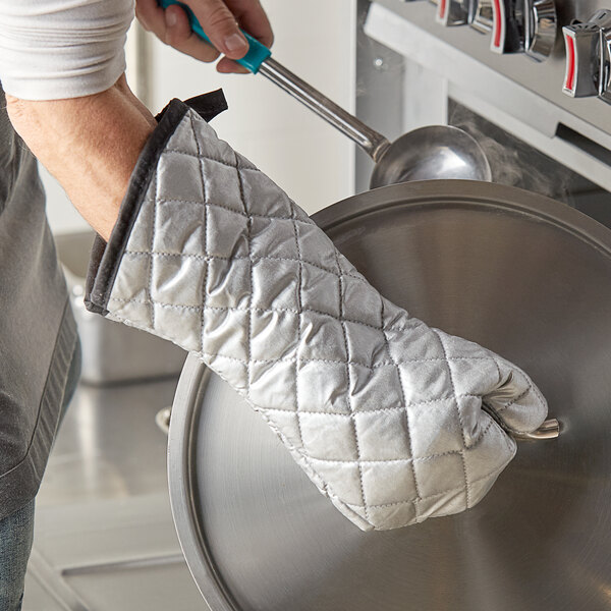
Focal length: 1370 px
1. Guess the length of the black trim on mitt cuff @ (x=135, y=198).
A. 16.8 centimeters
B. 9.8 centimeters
A
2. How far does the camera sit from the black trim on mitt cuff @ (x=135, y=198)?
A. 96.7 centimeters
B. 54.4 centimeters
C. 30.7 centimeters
A
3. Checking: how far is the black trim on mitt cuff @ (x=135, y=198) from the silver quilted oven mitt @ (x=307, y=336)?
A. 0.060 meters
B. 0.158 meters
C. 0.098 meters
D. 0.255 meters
B
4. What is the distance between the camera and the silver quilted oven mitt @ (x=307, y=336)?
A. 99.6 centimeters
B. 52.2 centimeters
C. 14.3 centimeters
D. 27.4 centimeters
A
